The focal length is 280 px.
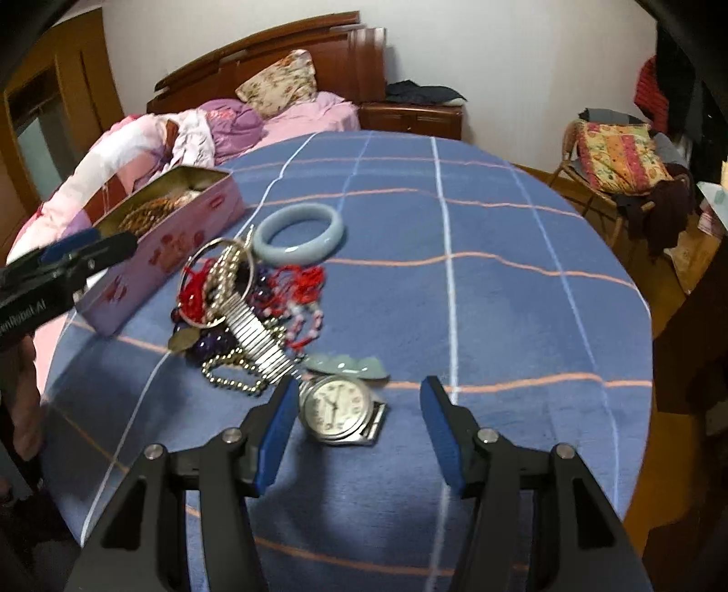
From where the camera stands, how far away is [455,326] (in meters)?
0.150

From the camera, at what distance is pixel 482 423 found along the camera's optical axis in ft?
0.373

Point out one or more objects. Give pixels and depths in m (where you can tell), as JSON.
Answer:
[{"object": "patterned cushion", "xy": [619, 155]}, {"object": "silver watch", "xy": [337, 405], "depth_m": 0.125}, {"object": "pale jade pendant", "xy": [351, 364], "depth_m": 0.139}, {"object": "blue checked cloth", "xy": [501, 296], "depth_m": 0.155}, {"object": "stretch band", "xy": [260, 342]}, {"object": "pale blue bangle", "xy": [296, 253]}]

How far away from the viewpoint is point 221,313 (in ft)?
0.536

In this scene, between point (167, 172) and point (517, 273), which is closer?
point (517, 273)

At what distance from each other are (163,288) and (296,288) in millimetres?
133

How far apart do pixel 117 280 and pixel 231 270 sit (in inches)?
4.31

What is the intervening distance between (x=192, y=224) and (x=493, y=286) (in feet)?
0.816

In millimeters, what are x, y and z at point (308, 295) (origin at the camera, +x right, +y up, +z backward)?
(-29, 10, -174)

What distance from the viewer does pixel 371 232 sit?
21.0cm

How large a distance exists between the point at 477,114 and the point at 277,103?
117.9cm

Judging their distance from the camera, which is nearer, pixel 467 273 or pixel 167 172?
pixel 467 273

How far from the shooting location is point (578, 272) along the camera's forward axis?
0.159 metres

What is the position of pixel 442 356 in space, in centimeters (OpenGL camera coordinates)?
(4.6, -2.4, -14.2)

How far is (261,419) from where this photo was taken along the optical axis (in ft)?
0.273

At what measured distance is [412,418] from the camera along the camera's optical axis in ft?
0.403

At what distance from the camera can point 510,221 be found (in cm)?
20.2

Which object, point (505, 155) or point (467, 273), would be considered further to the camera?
point (505, 155)
